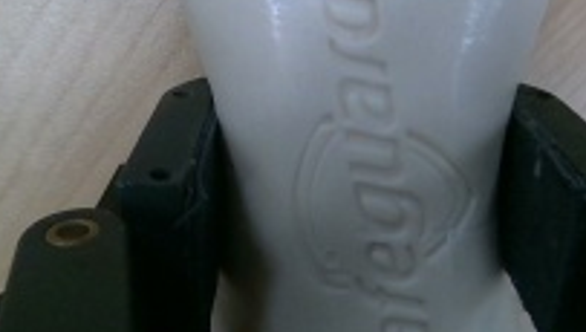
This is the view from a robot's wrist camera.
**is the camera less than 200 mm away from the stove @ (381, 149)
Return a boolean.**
There isn't a stove in this view.

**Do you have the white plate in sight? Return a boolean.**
false

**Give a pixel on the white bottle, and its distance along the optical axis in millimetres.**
(365, 131), 70 mm

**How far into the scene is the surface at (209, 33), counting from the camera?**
73 mm

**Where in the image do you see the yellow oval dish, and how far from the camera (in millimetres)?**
I can't find the yellow oval dish in this picture.

